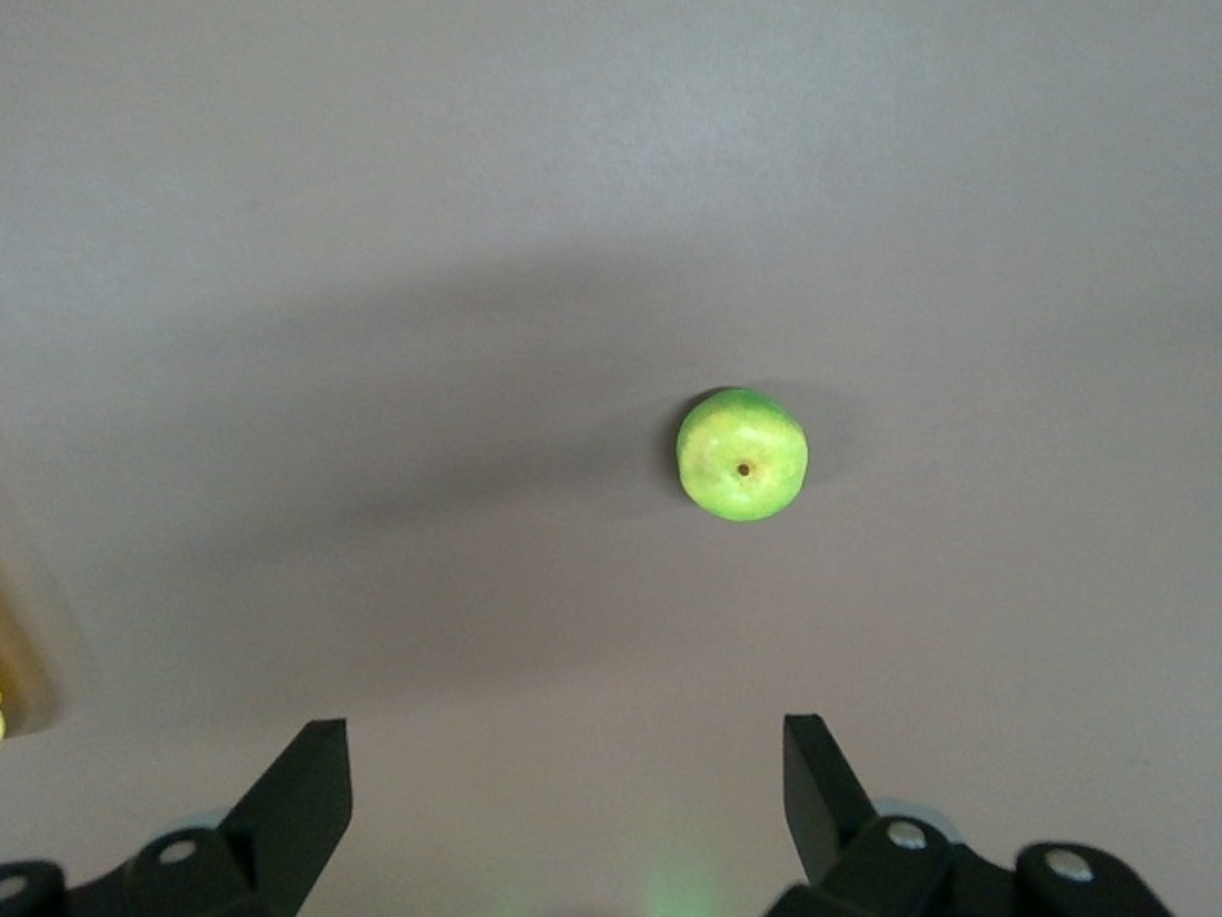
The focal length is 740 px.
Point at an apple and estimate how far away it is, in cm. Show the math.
Position in the image: (743, 455)
Edges: (680, 426), (801, 486)
Apparent span = sqrt((801 - 680)^2 + (486 - 426)^2) = 135 px
Real span ≈ 8.3 cm
Distance from the camera = focal length * real span / apparent span = 740 * 8.3 / 135 = 45.5 cm
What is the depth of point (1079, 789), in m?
0.618
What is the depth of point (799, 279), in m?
0.467
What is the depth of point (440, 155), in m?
0.437
